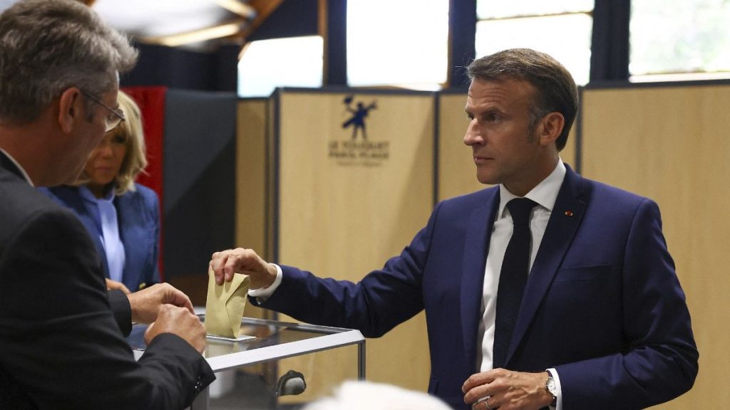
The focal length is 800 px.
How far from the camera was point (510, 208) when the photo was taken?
81.0 inches

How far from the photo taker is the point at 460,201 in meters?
2.21

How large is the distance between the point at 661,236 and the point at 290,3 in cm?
680

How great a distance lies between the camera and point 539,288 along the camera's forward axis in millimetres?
1905

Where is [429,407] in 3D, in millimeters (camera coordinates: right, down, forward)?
(60, 189, 742)

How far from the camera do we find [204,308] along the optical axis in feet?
7.06

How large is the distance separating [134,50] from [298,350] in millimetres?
646

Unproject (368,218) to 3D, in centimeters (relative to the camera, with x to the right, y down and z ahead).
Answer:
(2, 8, 472)

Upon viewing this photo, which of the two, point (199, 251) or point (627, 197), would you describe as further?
point (199, 251)

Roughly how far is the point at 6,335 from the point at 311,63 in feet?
23.2

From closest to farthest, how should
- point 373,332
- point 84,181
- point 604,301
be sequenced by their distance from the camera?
point 604,301, point 373,332, point 84,181

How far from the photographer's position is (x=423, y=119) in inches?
186

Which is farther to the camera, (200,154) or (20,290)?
(200,154)

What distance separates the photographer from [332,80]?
7441mm

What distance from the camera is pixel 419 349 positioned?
475 centimetres

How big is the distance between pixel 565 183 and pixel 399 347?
2853 mm

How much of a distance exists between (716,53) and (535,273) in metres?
4.66

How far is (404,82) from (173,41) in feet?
8.33

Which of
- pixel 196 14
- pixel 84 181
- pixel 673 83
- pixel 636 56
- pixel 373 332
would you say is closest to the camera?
pixel 373 332

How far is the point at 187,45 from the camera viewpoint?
27.4 ft

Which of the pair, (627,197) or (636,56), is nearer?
(627,197)

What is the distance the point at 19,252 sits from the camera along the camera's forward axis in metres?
1.08

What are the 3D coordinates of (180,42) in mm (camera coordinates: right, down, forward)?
(-1905, -1677, 8211)
